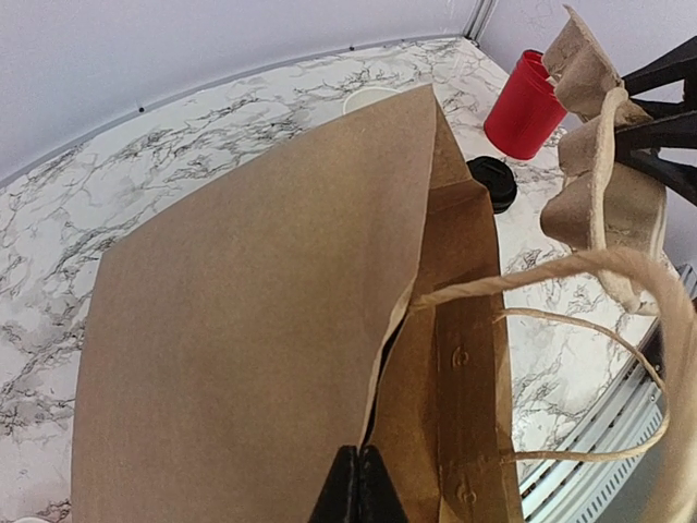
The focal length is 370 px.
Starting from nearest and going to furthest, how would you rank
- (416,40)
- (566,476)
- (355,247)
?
(355,247) → (566,476) → (416,40)

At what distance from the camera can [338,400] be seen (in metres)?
0.104

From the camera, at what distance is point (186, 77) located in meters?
0.510

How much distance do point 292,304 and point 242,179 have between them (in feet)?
0.258

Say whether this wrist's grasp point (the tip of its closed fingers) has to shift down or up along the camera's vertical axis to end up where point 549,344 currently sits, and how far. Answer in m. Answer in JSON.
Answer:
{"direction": "down", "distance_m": 0.043}

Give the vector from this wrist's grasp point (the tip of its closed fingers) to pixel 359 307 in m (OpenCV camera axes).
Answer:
(0.000, -0.041, 0.018)

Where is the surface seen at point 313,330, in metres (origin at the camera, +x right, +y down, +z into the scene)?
(-0.014, 0.020, 0.118)

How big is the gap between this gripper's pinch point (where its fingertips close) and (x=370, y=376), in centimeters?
2.4

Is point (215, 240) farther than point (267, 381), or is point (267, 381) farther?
point (215, 240)

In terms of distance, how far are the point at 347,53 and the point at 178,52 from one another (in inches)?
12.13

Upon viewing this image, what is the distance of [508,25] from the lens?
2.225 feet

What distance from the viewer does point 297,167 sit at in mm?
153

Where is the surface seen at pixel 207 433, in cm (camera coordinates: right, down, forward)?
(-5.8, 6.5, 12.7)

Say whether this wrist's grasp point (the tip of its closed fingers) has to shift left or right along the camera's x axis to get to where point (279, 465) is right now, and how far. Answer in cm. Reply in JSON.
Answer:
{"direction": "left", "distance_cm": 2.6}

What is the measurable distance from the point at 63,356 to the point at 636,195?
537mm

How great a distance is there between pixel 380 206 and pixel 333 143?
45mm

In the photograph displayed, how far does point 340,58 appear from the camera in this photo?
59.9 centimetres

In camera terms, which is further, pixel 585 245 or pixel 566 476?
pixel 566 476

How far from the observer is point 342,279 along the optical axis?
4.70 inches

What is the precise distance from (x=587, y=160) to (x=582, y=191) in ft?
0.061

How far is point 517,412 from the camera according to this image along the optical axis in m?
0.372

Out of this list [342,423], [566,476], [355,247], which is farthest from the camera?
[566,476]

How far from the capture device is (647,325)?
45.4 centimetres

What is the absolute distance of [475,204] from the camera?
0.205 m

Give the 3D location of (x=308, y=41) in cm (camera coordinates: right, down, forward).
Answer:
(-8.5, -41.6, 58.6)

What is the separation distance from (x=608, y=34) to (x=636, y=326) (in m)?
0.544
